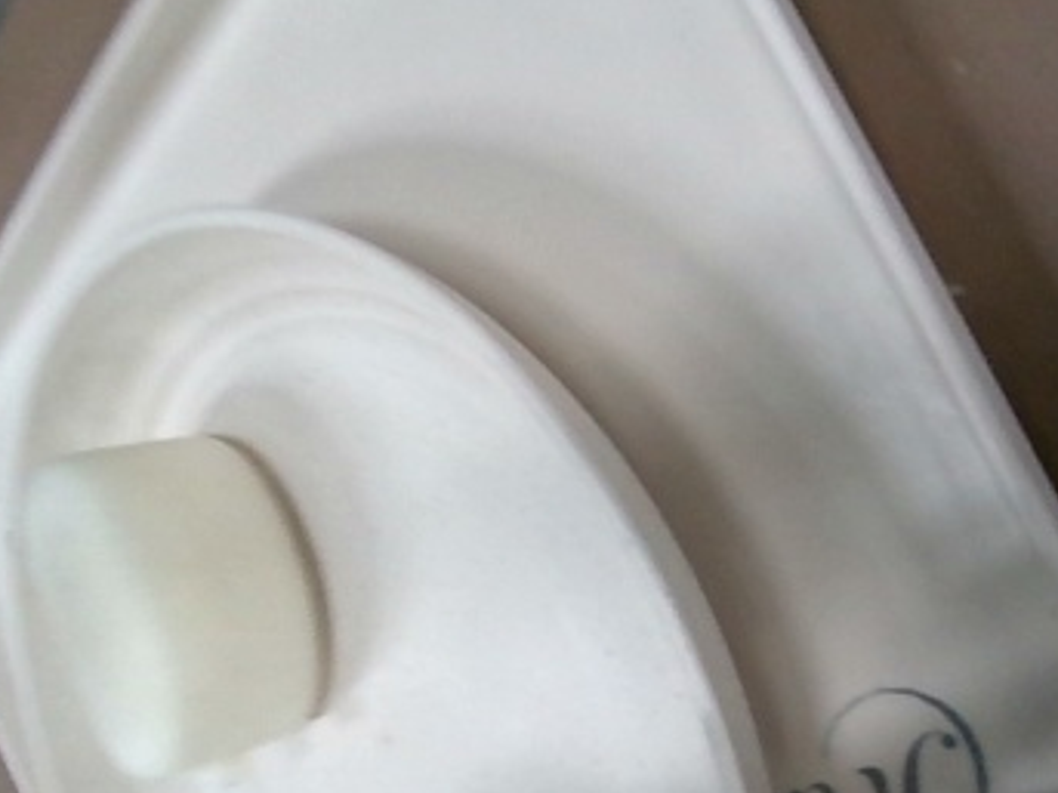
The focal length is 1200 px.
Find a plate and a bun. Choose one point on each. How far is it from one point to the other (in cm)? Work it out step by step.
Plate: at (525, 791), depth ≈ 21.7 cm
Bun: at (168, 609), depth ≈ 21.7 cm
Difference in the image plane ≈ 7.3 cm
Depth difference = 21.7 - 21.7 = 0.0 cm
Total distance = √(difference in the image plane² + depth difference²) = √(7.3² + 0.0²) = 7.3 cm
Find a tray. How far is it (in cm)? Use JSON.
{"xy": [587, 174], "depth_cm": 17.9}
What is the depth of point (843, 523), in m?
0.168
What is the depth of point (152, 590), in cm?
21.7
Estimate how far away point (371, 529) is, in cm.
22.3
